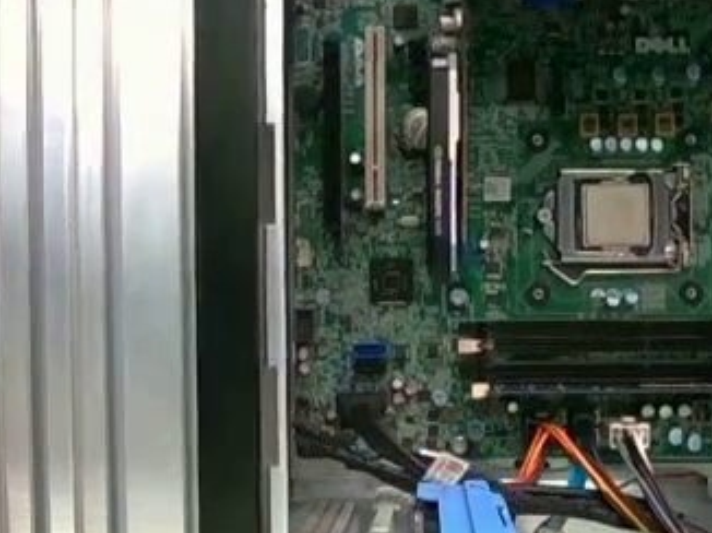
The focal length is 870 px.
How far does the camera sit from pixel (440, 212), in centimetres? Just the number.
35.2

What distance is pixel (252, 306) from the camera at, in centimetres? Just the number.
27.1

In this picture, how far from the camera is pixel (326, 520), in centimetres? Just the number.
36.4

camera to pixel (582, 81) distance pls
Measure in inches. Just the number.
16.6

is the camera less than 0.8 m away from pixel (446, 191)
yes

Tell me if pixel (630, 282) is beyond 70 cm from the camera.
no

